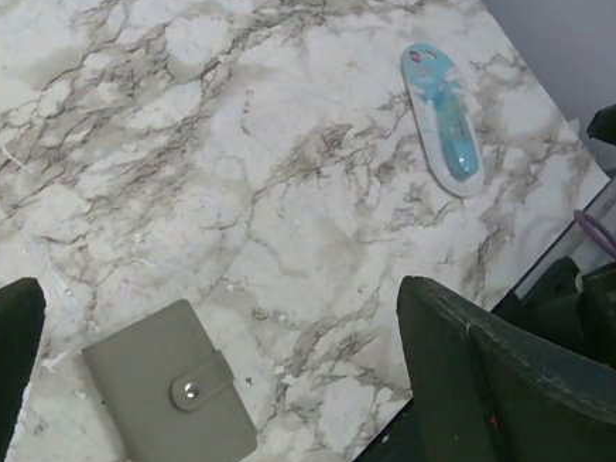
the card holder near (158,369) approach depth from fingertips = 8.8 cm
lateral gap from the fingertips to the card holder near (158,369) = left 4.8 cm
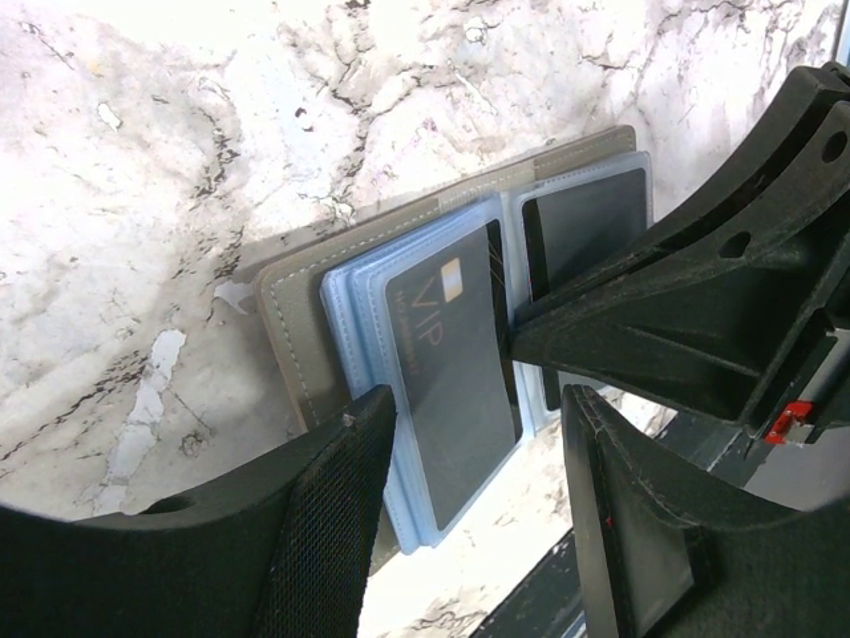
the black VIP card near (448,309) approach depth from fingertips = 3.0 cm
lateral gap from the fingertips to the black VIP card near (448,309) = left 0.9 cm
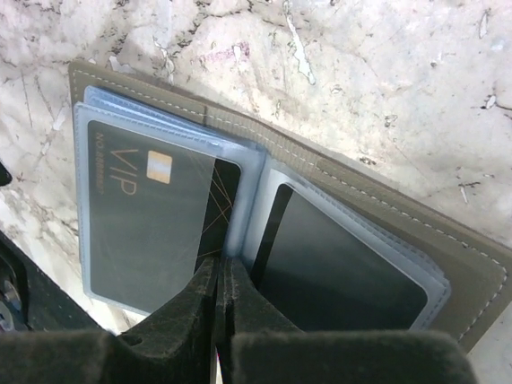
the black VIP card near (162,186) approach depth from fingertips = 1.7 cm
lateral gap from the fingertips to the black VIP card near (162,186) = left 2.1 cm
